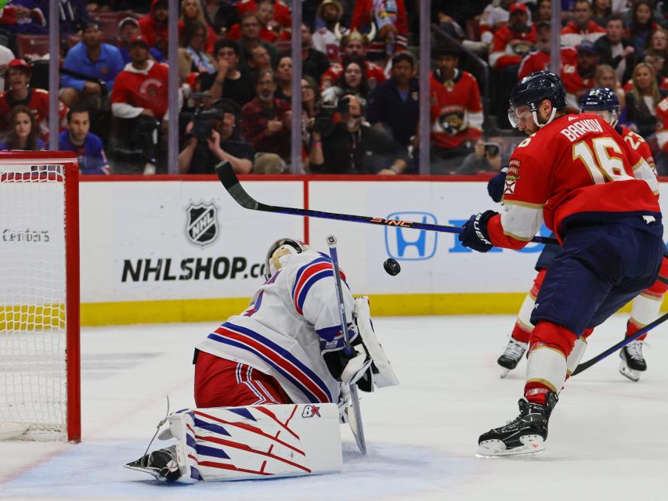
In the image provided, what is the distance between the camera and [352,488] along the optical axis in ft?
17.9

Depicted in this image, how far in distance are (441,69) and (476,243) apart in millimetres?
6963

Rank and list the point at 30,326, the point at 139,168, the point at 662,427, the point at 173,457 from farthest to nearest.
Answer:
1. the point at 139,168
2. the point at 30,326
3. the point at 662,427
4. the point at 173,457

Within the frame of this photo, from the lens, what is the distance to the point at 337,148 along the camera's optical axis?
1333 centimetres

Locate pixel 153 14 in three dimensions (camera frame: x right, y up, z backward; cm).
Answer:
(-100, 131, -1282)

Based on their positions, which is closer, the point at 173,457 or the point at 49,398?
the point at 173,457

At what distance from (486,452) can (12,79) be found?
6.63 m

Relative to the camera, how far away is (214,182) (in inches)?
489

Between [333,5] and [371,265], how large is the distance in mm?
1682

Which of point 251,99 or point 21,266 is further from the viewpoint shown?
point 251,99

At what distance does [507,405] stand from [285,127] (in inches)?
213

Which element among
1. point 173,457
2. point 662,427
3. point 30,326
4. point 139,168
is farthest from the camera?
point 139,168

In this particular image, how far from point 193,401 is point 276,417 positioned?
2.72 m

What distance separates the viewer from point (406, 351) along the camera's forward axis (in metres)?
10.5

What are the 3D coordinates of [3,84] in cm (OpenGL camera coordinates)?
(-176, 88, -1230)

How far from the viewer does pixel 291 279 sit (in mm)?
5890

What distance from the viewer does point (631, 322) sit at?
924 centimetres

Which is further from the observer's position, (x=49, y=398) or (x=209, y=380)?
(x=49, y=398)

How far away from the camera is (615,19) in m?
14.4

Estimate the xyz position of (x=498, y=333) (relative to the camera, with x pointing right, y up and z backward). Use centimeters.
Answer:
(84, -42, -1172)

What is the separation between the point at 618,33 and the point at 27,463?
887 cm

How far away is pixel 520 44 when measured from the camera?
546 inches

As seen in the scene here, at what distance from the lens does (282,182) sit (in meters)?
12.7
